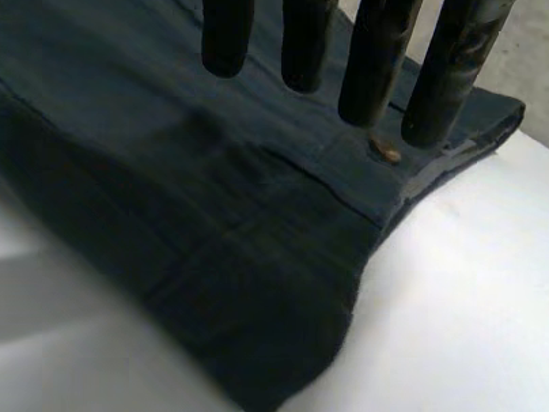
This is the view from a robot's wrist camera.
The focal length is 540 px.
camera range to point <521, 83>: 0.586 metres
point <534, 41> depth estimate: 0.573 metres
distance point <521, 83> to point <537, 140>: 0.061 metres
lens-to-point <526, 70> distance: 0.582 metres
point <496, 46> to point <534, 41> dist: 0.034 metres
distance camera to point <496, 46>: 0.592 metres
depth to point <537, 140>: 0.586 metres
